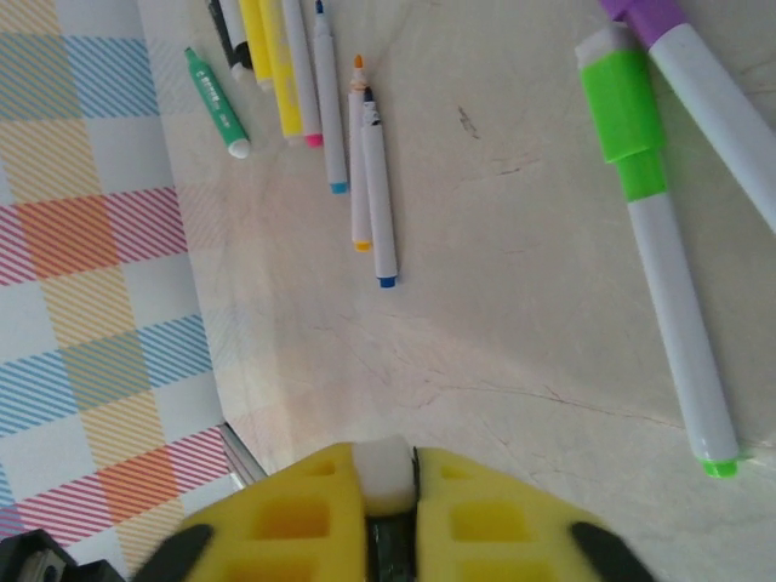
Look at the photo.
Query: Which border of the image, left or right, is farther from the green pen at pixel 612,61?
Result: left
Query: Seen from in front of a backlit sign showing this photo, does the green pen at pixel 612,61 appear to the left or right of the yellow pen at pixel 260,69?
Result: right
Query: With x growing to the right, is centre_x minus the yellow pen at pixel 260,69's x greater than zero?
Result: yes
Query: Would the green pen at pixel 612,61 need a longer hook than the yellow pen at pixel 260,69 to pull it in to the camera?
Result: no
